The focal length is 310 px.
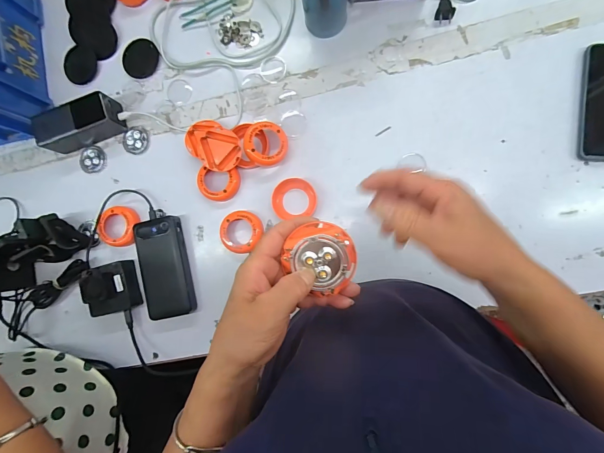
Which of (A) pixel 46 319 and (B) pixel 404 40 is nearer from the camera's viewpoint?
(B) pixel 404 40

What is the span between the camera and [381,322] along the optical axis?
11.11 inches

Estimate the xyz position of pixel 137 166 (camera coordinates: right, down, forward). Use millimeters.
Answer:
(-282, -103, 539)

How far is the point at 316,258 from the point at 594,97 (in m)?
0.475

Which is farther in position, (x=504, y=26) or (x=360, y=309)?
(x=504, y=26)

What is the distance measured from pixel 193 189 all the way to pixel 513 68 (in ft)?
1.698

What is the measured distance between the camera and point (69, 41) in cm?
55.4

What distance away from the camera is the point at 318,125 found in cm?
48.6

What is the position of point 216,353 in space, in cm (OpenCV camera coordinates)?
(-6.7, 10.1, 24.8)

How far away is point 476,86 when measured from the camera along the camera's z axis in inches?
18.08

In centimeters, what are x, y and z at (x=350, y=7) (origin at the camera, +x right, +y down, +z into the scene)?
(7.5, -34.4, 49.1)

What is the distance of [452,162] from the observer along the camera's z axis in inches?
18.16

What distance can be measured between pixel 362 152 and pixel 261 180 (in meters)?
0.164

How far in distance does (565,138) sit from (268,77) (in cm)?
44.6

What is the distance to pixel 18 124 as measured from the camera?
540mm

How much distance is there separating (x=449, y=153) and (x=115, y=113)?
533mm

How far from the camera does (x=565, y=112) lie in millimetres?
441

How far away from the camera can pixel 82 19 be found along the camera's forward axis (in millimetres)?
554

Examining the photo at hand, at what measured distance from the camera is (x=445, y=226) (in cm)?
22.6

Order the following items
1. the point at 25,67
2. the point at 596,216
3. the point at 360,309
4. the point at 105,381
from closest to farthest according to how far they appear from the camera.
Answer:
1. the point at 360,309
2. the point at 596,216
3. the point at 105,381
4. the point at 25,67

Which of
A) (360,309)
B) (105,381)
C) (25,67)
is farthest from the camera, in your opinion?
(25,67)

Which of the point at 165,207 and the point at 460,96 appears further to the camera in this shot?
the point at 165,207

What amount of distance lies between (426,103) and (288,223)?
0.333 meters
